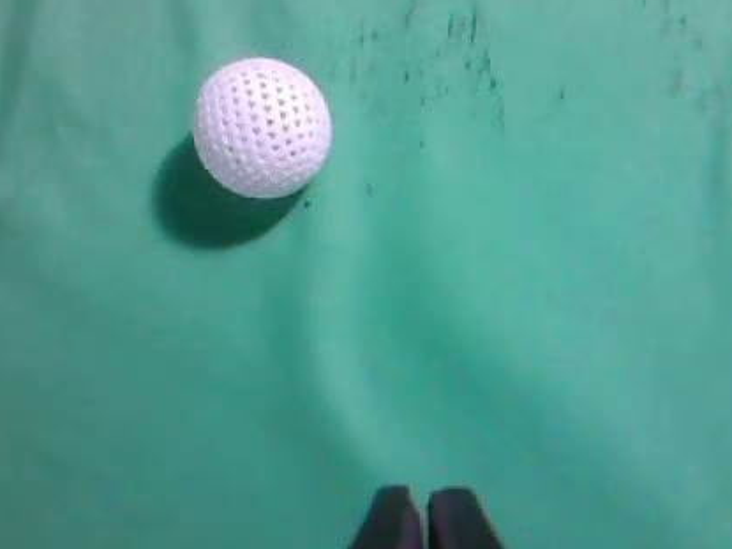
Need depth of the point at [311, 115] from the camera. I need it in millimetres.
251 millimetres

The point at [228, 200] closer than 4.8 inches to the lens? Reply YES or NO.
NO

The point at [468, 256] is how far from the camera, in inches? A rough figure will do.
10 inches

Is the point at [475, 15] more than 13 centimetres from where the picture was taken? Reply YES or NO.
YES

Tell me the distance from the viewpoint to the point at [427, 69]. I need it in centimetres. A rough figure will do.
28 centimetres

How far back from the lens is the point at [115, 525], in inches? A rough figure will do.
10 inches

